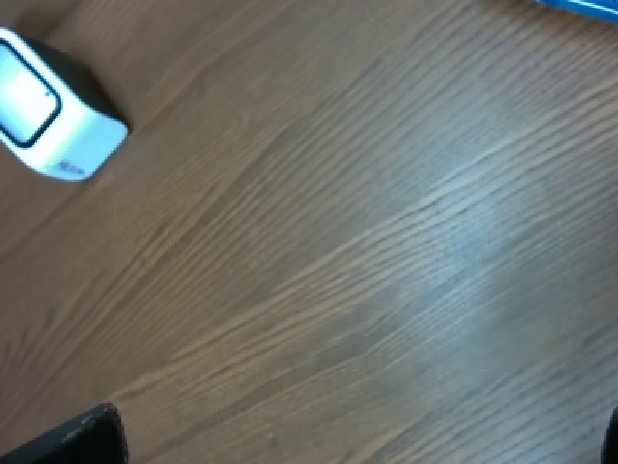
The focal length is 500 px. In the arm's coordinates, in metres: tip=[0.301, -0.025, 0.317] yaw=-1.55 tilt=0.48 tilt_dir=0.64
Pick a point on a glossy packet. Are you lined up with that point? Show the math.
Glossy packet: pixel (612, 0)
Going straight down, the gripper lands at: (479, 278)
Error right in the picture: about 0.087 m
Error up in the picture: about 0.193 m
Picture right, in the arm's axes = (cos(yaw), sin(yaw)) = (cos(-1.55), sin(-1.55)) = (0.021, -1.000)
Picture up, in the arm's axes = (-sin(yaw), cos(yaw)) = (1.000, 0.021)
Move = error right * picture right + error up * picture up = 0.087 * (0.021, -1.000) + 0.193 * (1.000, 0.021) = (0.195, -0.083) m
New position = tip + move = (0.301, -0.025) + (0.195, -0.083) = (0.496, -0.108) m
Length of the move = sqrt(0.195^2 + (-0.083)^2) = 0.212 m
Lined up (within 0.02 m)? 0.212 >= 0.02, so no
